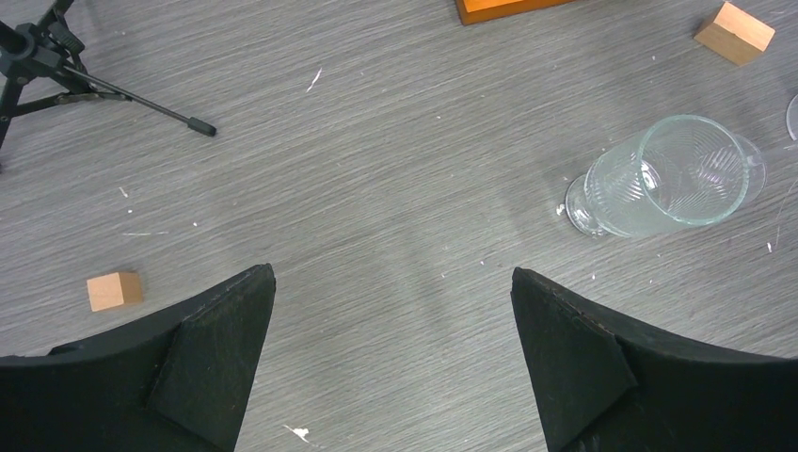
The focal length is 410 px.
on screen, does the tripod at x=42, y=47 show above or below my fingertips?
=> In the picture, the tripod at x=42, y=47 is above the fingertips.
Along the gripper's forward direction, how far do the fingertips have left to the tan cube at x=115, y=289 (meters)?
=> Approximately 0.078 m.
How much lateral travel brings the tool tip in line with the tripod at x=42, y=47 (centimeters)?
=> Roughly 24.4 cm to the left.
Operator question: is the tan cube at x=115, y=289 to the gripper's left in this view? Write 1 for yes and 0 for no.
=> 1
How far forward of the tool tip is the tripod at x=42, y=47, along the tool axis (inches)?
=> About 7.7 in, forward only.
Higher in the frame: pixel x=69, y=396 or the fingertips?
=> The fingertips are higher in the frame.
